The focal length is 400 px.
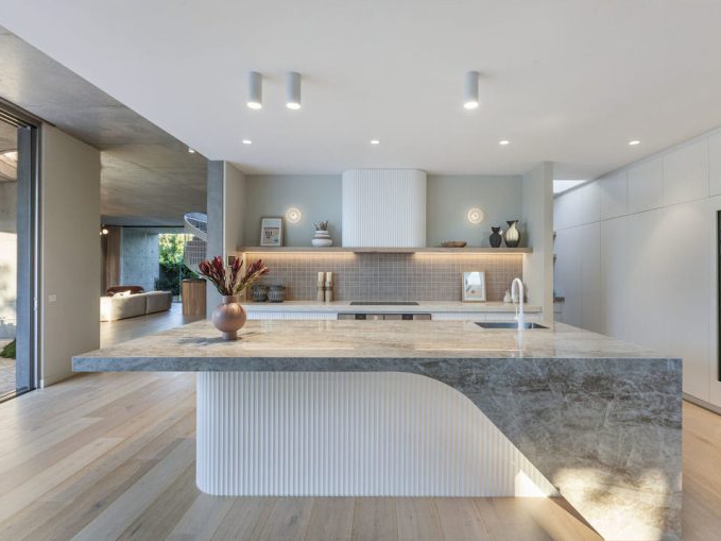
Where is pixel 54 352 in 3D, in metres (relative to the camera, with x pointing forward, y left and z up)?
(4.40, 3.21, -0.86)

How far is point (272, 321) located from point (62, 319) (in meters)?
3.06

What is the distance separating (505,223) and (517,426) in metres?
3.58

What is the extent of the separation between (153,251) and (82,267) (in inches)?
406

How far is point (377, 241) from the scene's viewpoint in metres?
4.62

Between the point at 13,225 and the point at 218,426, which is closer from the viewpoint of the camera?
the point at 218,426

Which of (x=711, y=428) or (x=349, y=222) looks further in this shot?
(x=349, y=222)

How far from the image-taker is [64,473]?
101 inches

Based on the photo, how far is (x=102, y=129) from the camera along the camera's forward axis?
4388mm

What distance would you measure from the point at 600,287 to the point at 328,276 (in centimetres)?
337

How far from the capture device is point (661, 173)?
387 cm

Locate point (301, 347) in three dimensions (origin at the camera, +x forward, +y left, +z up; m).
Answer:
(1.90, 0.27, -0.36)

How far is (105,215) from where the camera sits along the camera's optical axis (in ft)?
36.4

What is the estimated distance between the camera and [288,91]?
248 cm

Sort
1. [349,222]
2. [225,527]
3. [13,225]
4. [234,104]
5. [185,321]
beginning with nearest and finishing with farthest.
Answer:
[225,527], [234,104], [349,222], [13,225], [185,321]

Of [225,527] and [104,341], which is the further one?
[104,341]

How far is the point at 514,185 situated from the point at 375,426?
3.73 meters

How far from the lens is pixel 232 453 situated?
227 cm

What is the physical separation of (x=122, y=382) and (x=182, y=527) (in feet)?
10.1

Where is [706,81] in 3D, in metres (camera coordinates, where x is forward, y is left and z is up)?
(2.42, -2.17, 1.18)

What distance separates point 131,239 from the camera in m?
13.9

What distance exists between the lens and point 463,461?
86.8 inches

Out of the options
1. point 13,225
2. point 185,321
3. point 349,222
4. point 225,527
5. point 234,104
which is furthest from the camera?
point 185,321
